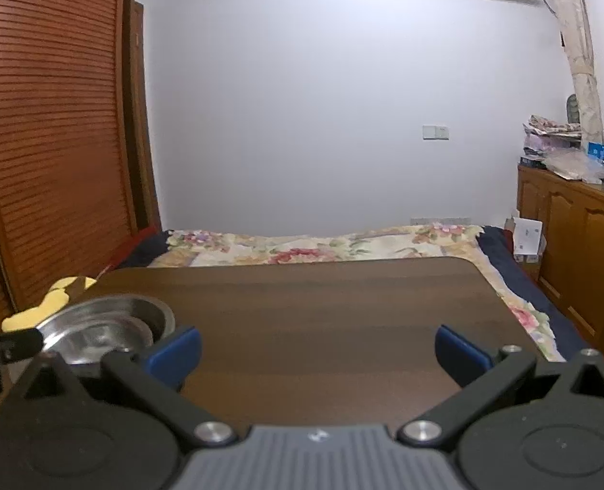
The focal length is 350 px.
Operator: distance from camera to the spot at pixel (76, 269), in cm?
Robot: 106.7 centimeters
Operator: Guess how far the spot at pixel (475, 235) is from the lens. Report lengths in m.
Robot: 1.377 meters
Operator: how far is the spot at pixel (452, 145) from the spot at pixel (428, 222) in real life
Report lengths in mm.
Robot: 531 millimeters
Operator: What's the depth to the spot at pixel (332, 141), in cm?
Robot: 217.0 centimeters
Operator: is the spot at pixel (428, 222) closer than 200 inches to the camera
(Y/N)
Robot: Y
